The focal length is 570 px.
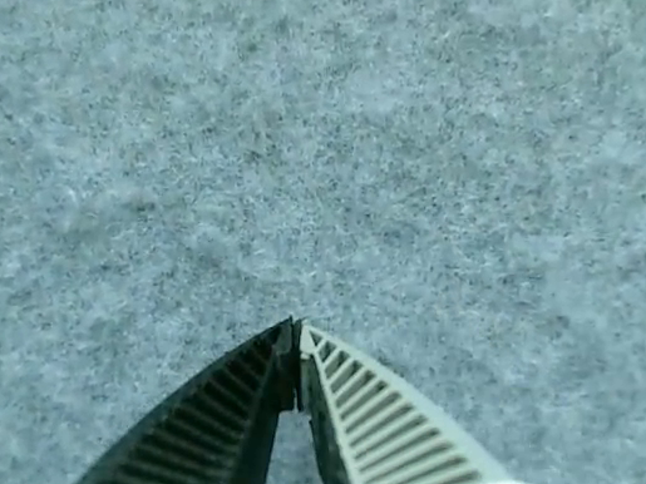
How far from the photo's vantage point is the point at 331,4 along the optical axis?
0.138 metres

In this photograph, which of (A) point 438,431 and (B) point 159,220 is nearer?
(A) point 438,431

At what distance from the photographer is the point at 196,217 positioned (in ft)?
0.441

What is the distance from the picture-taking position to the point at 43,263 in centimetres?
13.5

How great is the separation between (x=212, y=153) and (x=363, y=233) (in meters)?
0.041

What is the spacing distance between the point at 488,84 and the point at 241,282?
0.075m

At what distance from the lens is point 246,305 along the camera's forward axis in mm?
132

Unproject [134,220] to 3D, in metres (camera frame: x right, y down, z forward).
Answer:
(-0.044, -0.005, 0.135)

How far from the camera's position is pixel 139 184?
0.136 metres

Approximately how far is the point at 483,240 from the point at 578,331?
0.030 metres

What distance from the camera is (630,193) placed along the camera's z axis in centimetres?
13.1

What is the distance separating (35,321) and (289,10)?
3.74 inches

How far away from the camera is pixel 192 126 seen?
137 mm

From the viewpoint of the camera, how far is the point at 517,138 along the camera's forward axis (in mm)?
133

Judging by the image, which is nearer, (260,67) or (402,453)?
(402,453)

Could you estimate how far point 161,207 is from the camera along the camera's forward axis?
13.5 cm

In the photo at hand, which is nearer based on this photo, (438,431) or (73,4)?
(438,431)

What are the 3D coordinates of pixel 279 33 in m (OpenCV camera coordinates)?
(-0.011, -0.050, 0.138)

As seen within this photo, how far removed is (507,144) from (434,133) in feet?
0.056

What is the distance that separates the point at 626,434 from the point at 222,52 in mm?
129

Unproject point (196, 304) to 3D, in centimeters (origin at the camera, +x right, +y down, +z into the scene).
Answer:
(-3.0, 1.5, 13.2)
